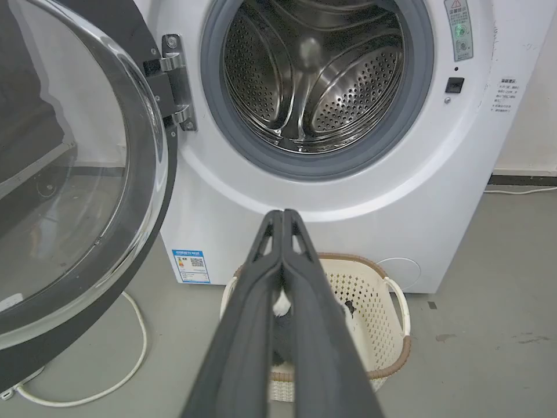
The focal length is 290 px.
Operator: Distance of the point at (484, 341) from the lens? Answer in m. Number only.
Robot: 0.571
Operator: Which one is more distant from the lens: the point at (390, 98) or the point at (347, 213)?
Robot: point at (347, 213)
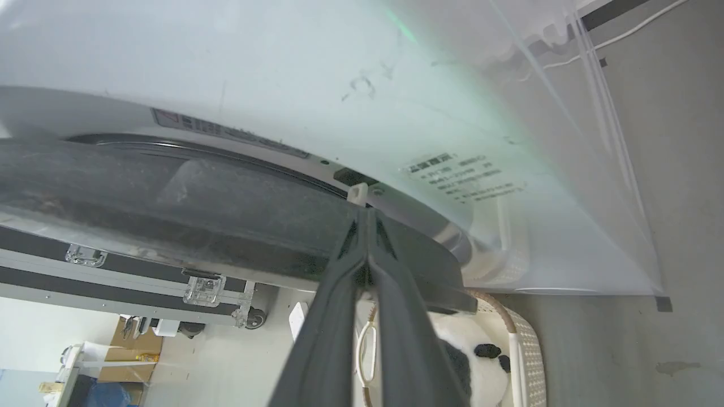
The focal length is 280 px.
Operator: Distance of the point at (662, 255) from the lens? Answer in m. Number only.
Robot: 0.378
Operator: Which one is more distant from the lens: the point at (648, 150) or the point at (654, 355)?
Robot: point at (648, 150)
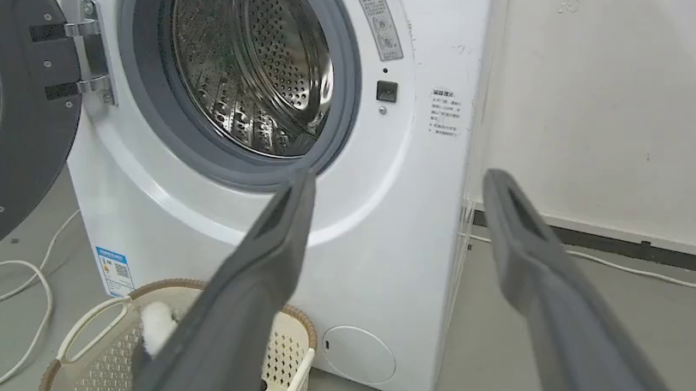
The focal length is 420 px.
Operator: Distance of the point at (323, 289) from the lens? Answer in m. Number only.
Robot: 0.590
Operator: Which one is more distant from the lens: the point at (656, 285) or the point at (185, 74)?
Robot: point at (656, 285)
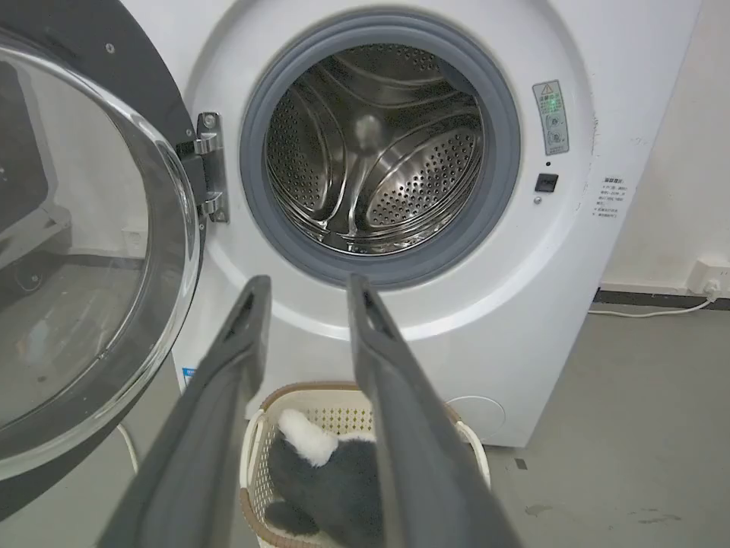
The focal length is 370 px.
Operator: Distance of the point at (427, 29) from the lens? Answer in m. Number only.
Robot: 0.380
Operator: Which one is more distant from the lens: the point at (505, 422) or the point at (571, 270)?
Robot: point at (505, 422)
